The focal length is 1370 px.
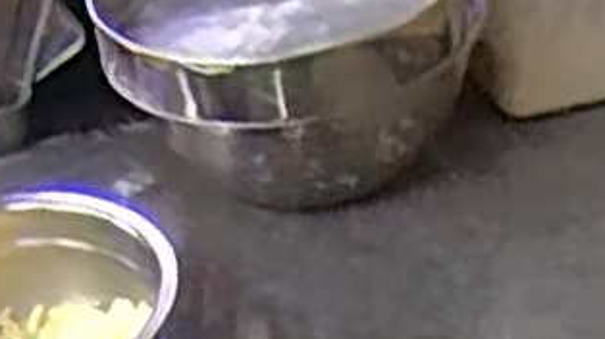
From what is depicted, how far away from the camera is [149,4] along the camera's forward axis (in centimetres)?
96.1

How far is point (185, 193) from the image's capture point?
96.2 centimetres

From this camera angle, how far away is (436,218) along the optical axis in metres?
0.963

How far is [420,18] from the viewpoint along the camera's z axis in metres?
0.919

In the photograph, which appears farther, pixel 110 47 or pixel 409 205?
pixel 409 205

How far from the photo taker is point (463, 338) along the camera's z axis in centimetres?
84.7

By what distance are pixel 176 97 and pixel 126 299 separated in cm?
14.4

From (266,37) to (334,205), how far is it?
12.2 centimetres

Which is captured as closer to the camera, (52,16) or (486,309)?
(486,309)

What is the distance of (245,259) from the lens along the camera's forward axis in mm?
935

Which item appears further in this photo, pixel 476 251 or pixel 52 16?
pixel 52 16

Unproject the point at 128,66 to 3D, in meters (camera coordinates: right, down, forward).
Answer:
(-0.111, -0.066, 0.878)

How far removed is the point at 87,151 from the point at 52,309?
243mm

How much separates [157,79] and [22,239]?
0.142 meters

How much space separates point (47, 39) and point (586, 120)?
410mm

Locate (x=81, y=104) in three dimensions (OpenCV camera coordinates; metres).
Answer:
(-0.169, -0.049, 1.051)

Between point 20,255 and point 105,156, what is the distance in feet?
0.774

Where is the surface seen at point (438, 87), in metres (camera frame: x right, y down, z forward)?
(0.094, -0.057, 0.958)

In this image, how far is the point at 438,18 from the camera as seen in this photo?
36.40 inches

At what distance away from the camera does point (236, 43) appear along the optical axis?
0.930 m

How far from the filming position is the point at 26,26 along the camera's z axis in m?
1.047
